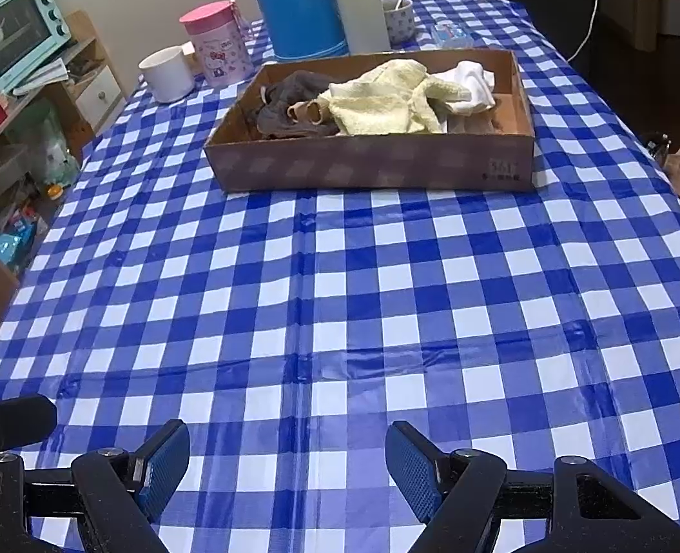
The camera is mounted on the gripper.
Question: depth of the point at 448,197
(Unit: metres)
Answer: Its depth is about 0.463 metres.

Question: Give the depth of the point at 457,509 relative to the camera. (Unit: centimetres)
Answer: Somewhere near 7.1 centimetres.

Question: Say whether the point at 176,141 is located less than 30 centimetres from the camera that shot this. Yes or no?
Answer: no

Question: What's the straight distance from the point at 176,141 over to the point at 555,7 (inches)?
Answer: Straight line: 38.8 inches.

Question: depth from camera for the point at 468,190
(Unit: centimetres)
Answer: The point at 468,190 sits about 46.5 centimetres away.

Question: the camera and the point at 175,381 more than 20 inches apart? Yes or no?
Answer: no

